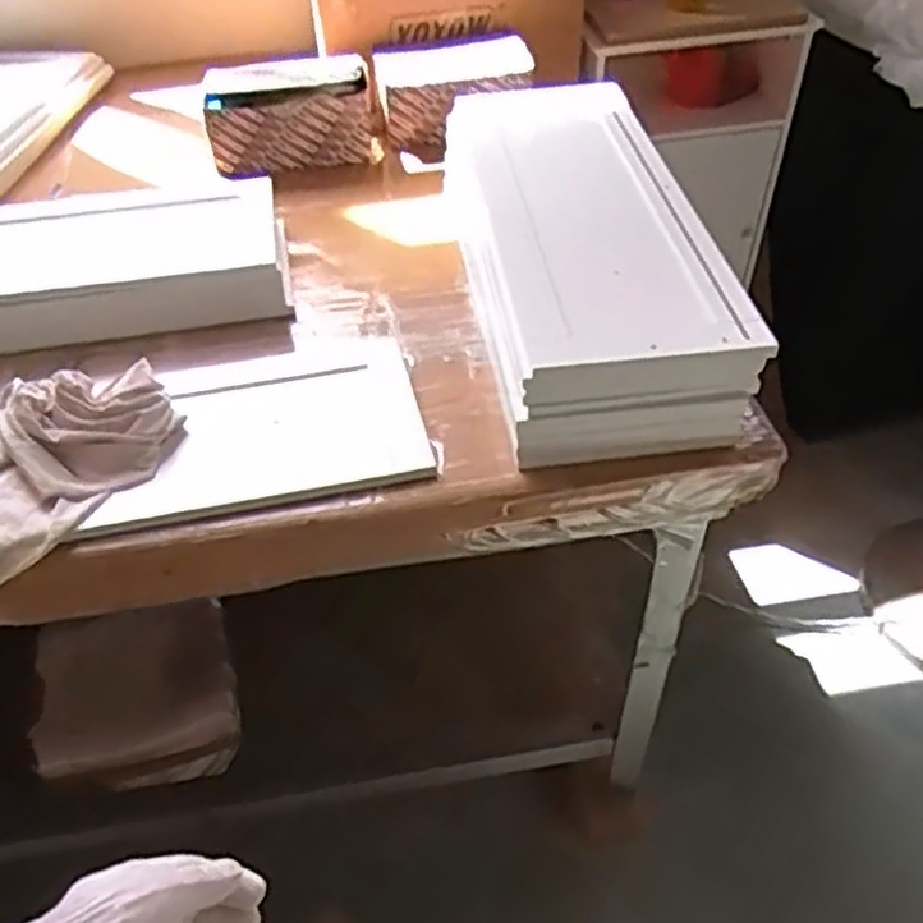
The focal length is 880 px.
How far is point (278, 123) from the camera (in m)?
1.233
